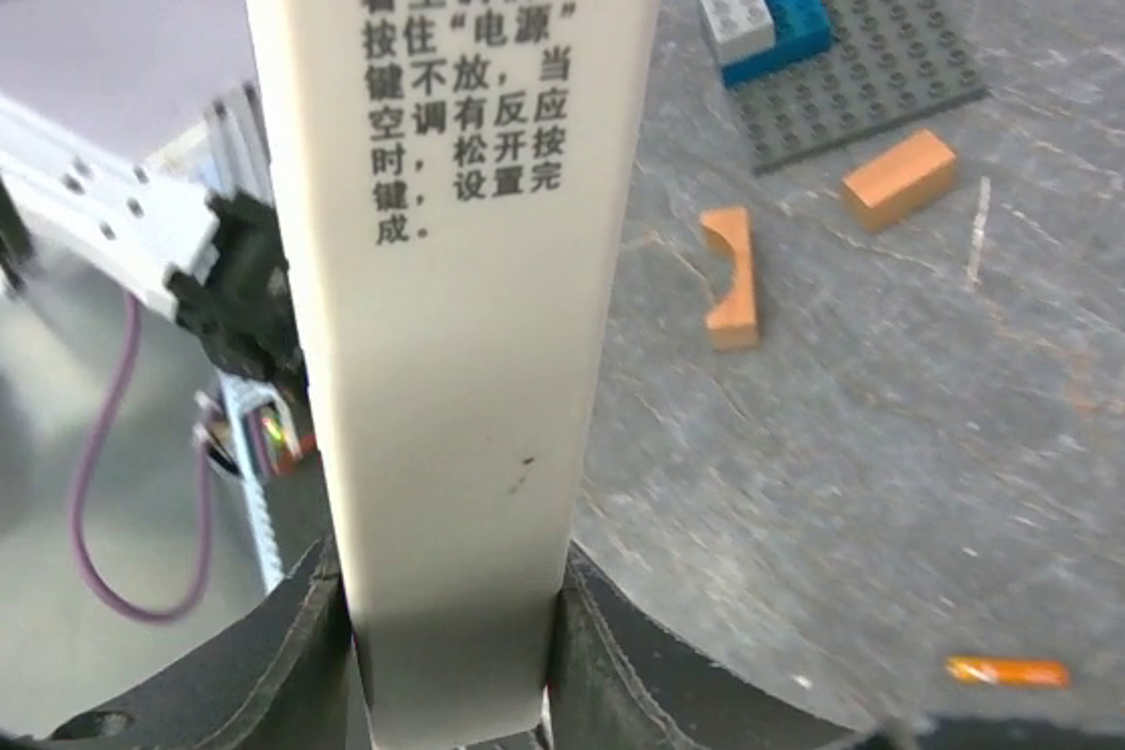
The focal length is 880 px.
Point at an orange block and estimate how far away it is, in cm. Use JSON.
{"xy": [901, 180], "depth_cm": 45.5}
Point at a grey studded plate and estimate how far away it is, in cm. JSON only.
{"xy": [871, 67], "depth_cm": 50.5}
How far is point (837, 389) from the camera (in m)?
0.45
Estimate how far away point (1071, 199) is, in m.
0.44
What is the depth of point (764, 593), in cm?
42.7
